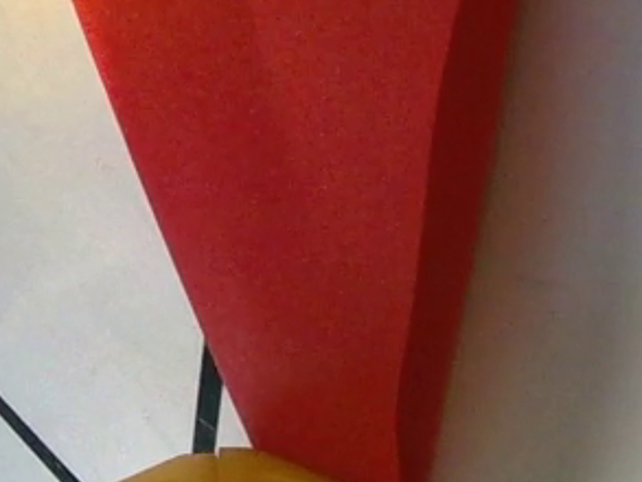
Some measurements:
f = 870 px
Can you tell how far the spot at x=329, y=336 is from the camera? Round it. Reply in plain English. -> From the viewpoint of this photo, the spot at x=329, y=336 is 8 centimeters away.
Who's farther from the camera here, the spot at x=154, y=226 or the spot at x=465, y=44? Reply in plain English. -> As for the spot at x=154, y=226 and the spot at x=465, y=44, the farther away is the spot at x=154, y=226.
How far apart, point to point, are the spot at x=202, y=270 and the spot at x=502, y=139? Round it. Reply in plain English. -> A straight line from the spot at x=202, y=270 to the spot at x=502, y=139 would be 4 centimeters long.
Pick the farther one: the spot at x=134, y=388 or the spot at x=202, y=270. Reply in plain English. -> Between the spot at x=202, y=270 and the spot at x=134, y=388, the one that lies farther from the camera is the spot at x=134, y=388.
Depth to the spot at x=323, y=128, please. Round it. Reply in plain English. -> In camera coordinates, the spot at x=323, y=128 has a depth of 8 centimeters.
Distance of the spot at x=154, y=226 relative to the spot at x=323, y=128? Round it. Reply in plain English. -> In the real scene, the spot at x=323, y=128 and the spot at x=154, y=226 are separated by 3 centimeters, point to point.
